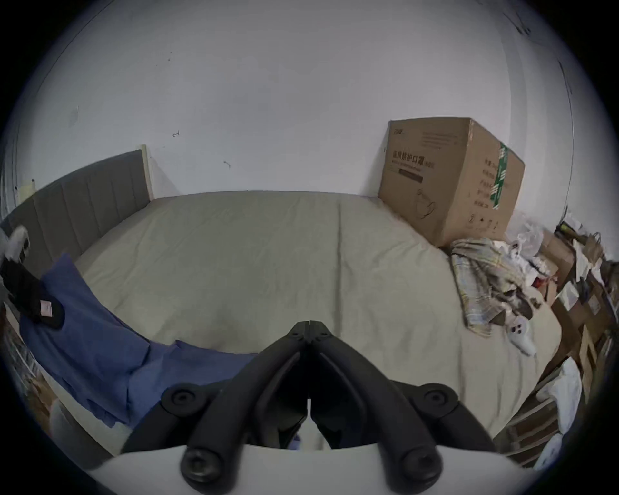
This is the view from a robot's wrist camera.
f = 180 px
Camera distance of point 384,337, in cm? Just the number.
28.2

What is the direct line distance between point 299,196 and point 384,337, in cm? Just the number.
80.9

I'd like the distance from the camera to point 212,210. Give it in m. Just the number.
0.718

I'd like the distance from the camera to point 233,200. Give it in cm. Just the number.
83.3

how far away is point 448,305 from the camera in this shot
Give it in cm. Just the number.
34.4

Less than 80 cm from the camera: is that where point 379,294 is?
yes

